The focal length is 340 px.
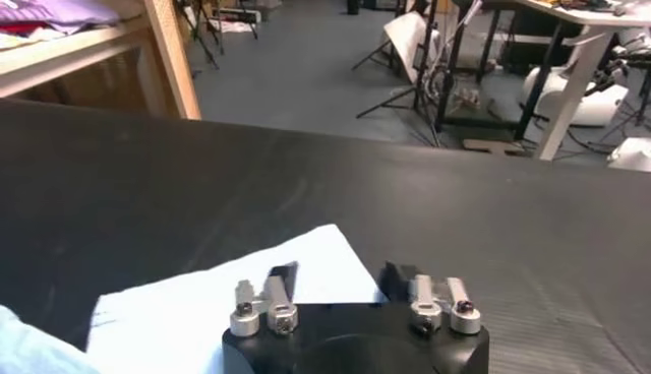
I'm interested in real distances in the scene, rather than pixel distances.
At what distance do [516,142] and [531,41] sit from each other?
1.65 meters

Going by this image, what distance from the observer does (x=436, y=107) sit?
208.6 centimetres

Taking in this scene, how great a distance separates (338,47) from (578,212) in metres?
3.59

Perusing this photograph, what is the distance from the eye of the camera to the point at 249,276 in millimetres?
233

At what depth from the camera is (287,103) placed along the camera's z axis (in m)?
2.38

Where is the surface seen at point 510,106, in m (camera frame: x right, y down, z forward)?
(1.316, -0.615, 2.430)

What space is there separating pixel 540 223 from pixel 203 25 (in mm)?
4246

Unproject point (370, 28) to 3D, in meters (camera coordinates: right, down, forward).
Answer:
(0.530, -2.042, 4.231)

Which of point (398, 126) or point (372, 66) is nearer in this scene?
point (398, 126)

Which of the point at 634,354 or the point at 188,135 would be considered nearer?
the point at 634,354

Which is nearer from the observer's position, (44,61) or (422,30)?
(44,61)

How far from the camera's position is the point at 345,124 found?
212.6cm

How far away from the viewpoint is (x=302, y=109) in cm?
230.6

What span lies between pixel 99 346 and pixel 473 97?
256.4cm

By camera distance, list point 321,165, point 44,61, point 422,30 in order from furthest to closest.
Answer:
point 422,30 → point 44,61 → point 321,165

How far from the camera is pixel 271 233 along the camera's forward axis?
0.848ft

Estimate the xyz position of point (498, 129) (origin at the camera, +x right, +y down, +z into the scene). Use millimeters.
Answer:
(1071, -386, 2111)

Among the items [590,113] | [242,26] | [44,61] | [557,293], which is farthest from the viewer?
[242,26]

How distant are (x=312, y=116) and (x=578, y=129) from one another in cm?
170.9

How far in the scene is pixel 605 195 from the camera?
11.88 inches

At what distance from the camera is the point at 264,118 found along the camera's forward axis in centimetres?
218.8

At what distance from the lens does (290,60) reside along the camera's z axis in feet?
10.35

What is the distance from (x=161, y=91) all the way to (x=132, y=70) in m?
0.09
